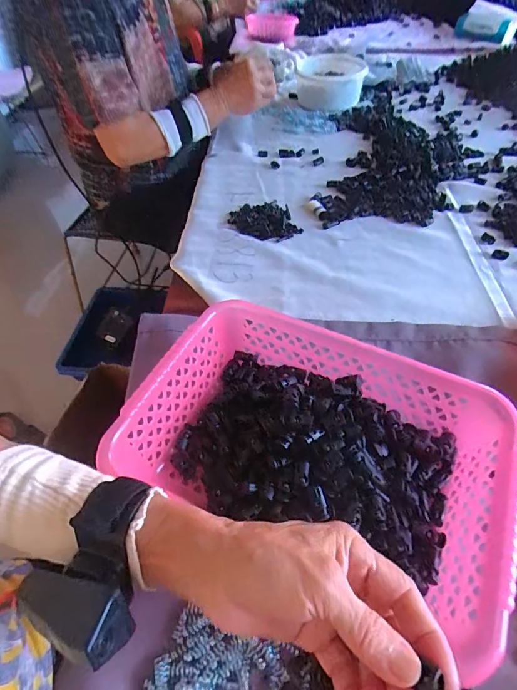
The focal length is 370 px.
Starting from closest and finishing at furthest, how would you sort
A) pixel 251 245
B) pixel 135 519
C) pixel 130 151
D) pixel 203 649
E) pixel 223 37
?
pixel 135 519, pixel 203 649, pixel 251 245, pixel 130 151, pixel 223 37

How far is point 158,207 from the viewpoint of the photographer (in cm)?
85.8

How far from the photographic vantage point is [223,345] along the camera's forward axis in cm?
42.2

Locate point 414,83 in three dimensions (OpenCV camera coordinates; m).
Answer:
(0.402, -0.672, 0.961)

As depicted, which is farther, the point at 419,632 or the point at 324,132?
the point at 324,132

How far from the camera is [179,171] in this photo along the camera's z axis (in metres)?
0.81

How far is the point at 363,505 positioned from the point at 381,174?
0.59 m

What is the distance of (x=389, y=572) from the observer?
0.20 meters

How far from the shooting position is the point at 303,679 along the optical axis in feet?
0.88

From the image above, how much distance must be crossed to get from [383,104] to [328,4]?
0.73 meters

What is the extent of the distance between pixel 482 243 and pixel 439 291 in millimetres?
137

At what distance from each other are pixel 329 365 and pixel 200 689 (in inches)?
11.02

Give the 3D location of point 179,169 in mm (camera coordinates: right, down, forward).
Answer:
(-169, -375, 802)

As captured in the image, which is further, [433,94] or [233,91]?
[433,94]

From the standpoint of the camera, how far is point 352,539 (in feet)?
0.70

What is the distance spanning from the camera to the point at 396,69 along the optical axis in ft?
3.30

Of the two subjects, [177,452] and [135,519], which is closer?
[135,519]

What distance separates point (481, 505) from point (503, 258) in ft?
1.31

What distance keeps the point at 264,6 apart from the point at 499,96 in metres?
1.02

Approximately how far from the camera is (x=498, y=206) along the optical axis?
613 millimetres

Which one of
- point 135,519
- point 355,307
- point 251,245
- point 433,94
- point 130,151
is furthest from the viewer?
point 433,94

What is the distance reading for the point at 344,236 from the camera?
59.0 cm

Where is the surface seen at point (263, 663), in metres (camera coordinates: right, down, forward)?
(0.003, 0.235, 0.276)
